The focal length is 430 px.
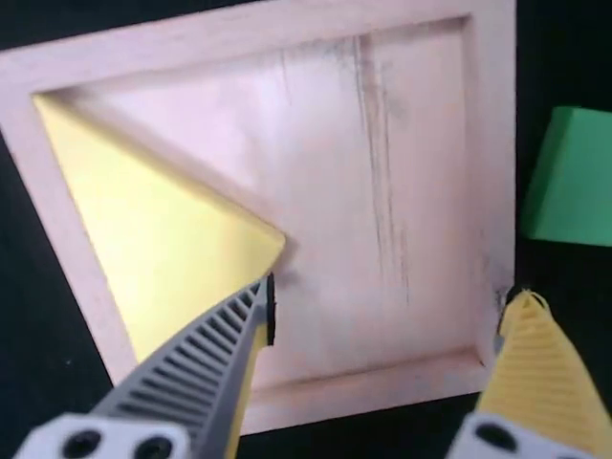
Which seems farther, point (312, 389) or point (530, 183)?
point (312, 389)

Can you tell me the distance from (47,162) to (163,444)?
0.081 metres

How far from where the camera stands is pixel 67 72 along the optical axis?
4.21 inches

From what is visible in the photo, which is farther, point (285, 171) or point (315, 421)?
point (315, 421)

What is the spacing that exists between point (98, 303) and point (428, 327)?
0.103 m

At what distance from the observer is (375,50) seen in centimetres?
11.1

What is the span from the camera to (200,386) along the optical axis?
8.5 centimetres

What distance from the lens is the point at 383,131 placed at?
0.119 metres

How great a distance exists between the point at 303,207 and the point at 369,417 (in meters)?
0.083

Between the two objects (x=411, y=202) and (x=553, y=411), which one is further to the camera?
(x=411, y=202)

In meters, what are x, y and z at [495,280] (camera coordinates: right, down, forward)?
(0.060, 0.017, 0.132)

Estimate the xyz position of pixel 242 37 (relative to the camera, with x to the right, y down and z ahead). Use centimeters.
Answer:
(-1.3, -4.5, 10.6)

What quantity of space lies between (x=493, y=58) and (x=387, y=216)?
0.161 ft

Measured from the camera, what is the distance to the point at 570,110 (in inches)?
4.42

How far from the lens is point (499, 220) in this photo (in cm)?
12.5

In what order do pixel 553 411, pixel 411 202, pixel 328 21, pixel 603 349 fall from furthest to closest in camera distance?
1. pixel 603 349
2. pixel 411 202
3. pixel 328 21
4. pixel 553 411

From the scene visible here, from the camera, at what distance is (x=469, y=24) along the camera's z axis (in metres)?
0.108

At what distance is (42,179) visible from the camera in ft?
0.379

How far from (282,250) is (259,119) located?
1.54 inches

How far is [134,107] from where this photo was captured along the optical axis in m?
0.113

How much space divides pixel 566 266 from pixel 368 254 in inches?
2.43

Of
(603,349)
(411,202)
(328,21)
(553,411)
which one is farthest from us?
(603,349)

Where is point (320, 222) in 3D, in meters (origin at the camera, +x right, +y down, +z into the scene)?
(0.007, 0.000, 0.128)
